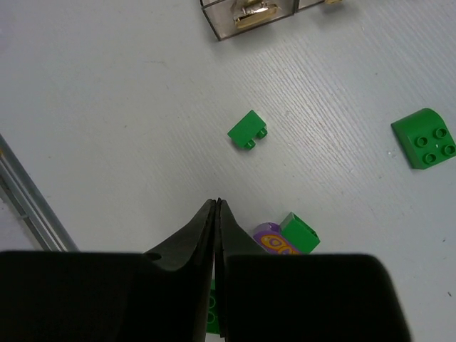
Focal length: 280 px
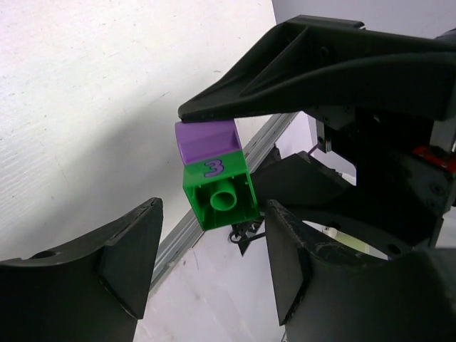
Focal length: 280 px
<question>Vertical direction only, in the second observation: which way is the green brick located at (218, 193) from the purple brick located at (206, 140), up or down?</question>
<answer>Down.</answer>
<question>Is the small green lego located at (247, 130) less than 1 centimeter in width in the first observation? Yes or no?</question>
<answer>No.</answer>
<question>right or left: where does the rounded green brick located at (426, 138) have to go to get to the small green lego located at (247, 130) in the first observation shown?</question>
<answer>Left.</answer>
